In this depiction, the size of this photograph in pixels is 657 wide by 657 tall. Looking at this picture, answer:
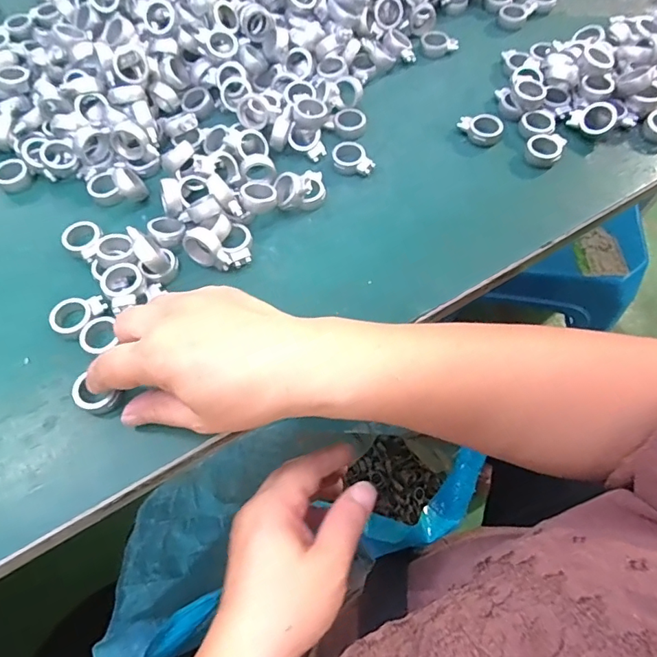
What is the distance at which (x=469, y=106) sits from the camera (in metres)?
0.398

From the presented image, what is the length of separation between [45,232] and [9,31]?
0.252m

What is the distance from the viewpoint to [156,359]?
222 millimetres

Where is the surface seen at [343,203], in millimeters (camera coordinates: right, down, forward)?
(11, -92, 349)

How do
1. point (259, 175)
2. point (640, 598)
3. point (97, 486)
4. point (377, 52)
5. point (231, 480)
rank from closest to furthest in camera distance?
point (640, 598) → point (97, 486) → point (259, 175) → point (377, 52) → point (231, 480)

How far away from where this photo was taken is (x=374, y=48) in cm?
40.3

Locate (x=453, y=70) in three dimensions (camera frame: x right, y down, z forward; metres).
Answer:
(0.111, -0.229, 0.421)

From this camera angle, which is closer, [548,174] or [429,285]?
[429,285]

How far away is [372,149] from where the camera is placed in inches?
14.73

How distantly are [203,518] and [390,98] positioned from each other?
40.4 centimetres

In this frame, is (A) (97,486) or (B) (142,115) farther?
(B) (142,115)

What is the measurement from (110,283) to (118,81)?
0.584 ft

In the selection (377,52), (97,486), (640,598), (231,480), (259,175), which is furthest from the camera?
(231,480)

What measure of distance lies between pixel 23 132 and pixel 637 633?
484 mm

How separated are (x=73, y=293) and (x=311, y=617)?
24.8 cm

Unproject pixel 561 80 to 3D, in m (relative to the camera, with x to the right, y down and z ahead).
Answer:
(0.186, -0.198, 0.377)

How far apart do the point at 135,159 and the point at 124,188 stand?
0.038 m

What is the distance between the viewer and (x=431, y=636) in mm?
201

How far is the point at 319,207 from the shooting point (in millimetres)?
348

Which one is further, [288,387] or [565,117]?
[565,117]

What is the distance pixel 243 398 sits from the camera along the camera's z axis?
224 mm

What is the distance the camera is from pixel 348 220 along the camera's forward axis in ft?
1.121

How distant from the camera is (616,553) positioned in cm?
19.6
